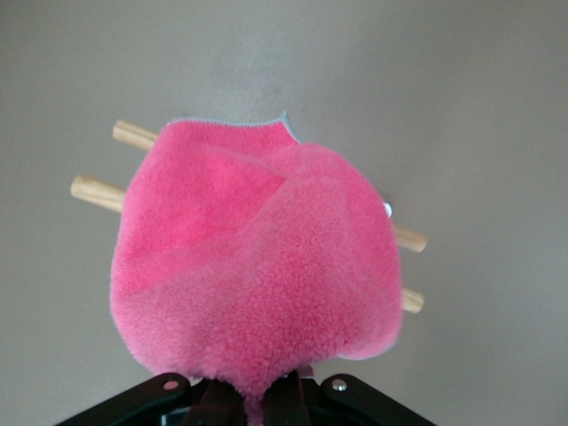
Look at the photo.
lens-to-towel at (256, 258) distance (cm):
12.5
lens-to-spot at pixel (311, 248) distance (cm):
12.5
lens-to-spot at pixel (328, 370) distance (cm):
36.1
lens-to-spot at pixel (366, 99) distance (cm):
33.7
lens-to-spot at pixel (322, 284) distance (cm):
11.9
